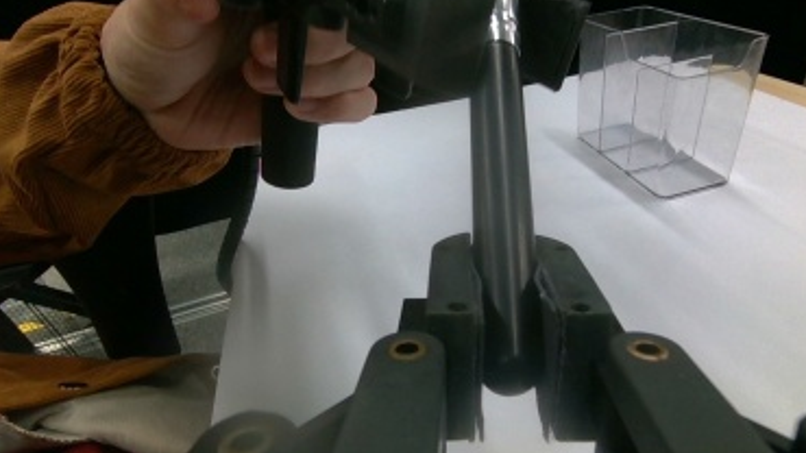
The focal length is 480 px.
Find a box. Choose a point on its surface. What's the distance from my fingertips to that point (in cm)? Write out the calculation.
Where the fingertips would meet: at (493, 272), depth ≈ 11.2 cm
Box: at (654, 107), depth ≈ 30.7 cm
Forward = object depth − fingertip depth = 30.7 − 11.2 = 19.5 cm
Right of the fingertips ≈ 12.0 cm
Down from the fingertips ≈ -9.6 cm
Total distance = √(forward² + right² + down²) = √(19.5² + 12.0² + (-9.6)²) = 24.8 cm
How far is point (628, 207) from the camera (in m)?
0.326
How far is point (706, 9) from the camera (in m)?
1.014
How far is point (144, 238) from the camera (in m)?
0.426
